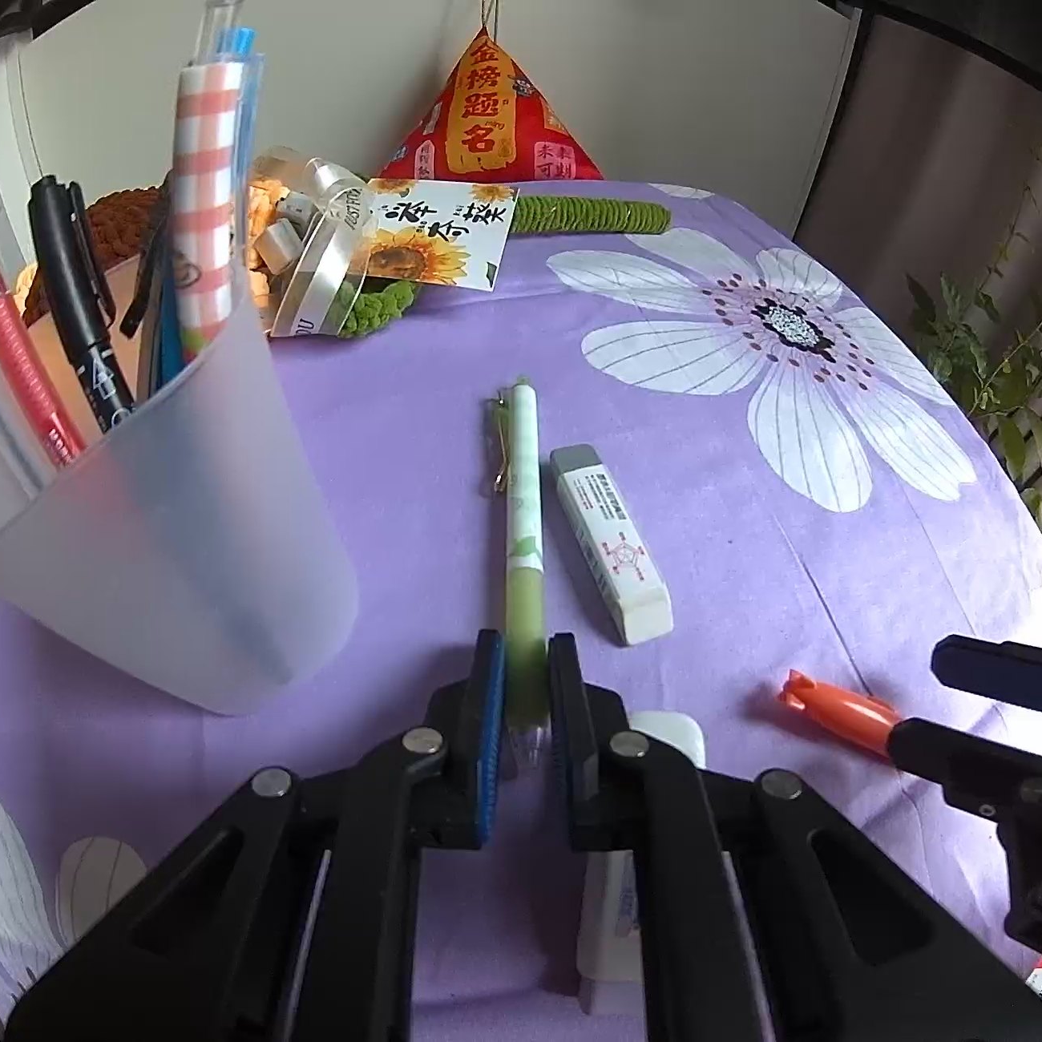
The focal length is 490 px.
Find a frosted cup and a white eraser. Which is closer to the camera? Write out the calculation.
Frosted cup: pixel (154, 552), depth: about 5.6 cm
White eraser: pixel (610, 552), depth: about 13.6 cm
Comparison: 5.6 < 13.6
Answer: frosted cup
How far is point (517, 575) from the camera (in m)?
0.134
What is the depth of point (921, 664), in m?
0.130
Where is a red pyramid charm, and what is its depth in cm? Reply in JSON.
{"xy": [490, 111], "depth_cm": 31.1}
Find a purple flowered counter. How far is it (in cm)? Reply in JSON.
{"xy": [690, 498], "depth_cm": 16.2}
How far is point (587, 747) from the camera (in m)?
0.078
